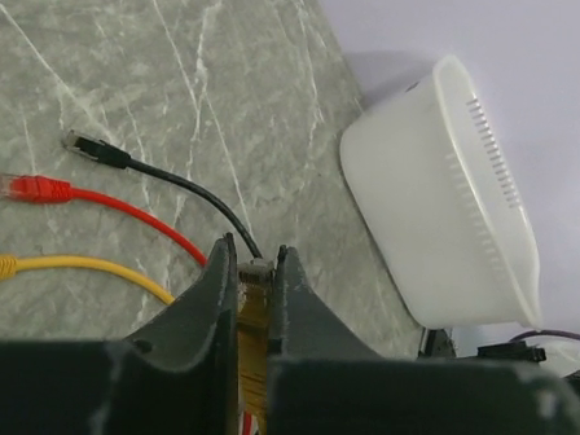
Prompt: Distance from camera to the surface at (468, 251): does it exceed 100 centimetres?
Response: no

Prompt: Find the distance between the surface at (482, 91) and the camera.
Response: It's about 74.7 centimetres away.

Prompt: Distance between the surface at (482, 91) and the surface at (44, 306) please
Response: Around 67.6 centimetres.

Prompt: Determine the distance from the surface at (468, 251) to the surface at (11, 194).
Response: Looks like 46.8 centimetres.

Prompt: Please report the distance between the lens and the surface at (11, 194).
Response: Around 26.3 centimetres.

